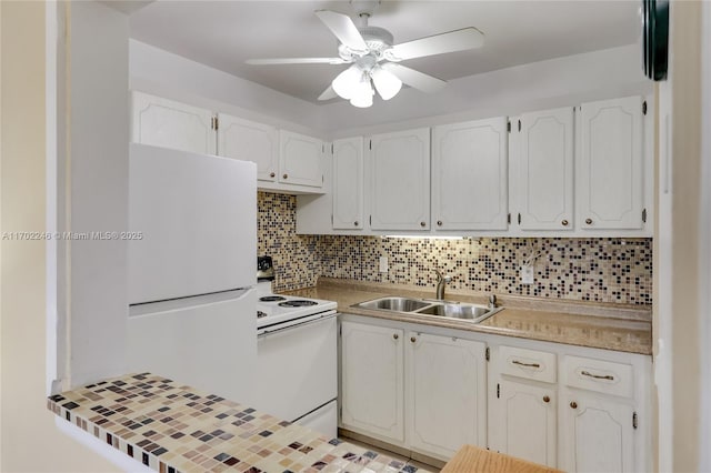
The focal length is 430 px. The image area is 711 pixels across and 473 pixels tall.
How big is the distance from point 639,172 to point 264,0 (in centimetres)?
203

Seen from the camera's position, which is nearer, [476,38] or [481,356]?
[476,38]

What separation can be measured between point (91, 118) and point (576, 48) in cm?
250

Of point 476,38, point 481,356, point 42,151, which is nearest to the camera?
point 42,151

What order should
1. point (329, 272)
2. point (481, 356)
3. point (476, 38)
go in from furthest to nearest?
1. point (329, 272)
2. point (481, 356)
3. point (476, 38)

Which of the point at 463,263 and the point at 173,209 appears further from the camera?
the point at 463,263

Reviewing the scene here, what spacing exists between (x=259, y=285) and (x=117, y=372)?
6.86ft

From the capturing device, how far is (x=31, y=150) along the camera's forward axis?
1.09 metres

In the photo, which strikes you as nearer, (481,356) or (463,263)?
(481,356)

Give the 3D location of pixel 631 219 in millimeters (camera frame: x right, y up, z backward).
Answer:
(1433, 89, -2219)

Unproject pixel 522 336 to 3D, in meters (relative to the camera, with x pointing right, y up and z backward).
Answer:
(0.87, -0.52, -2.21)

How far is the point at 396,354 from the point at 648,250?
1570mm

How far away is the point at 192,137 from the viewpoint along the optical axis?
94.4 inches

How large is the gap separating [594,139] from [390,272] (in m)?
1.70

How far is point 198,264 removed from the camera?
1.68 m

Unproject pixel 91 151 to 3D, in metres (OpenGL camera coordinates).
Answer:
(-0.61, 0.20, -0.99)

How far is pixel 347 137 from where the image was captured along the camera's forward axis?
10.6 ft

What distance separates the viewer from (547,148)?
2.45 metres

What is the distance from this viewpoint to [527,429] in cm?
222

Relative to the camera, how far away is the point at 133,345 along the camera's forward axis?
1.45m

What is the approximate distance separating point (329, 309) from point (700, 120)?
2.63 metres

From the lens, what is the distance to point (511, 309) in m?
2.80

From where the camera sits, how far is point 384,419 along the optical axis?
106 inches
